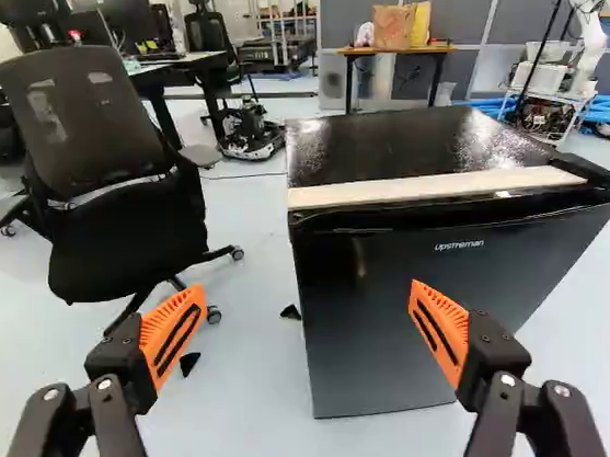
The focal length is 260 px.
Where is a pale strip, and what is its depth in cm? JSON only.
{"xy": [434, 189], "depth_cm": 36.3}
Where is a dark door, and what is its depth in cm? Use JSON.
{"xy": [386, 297], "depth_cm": 43.4}
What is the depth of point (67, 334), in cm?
109.6
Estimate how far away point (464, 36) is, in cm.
249.3
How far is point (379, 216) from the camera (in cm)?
34.1
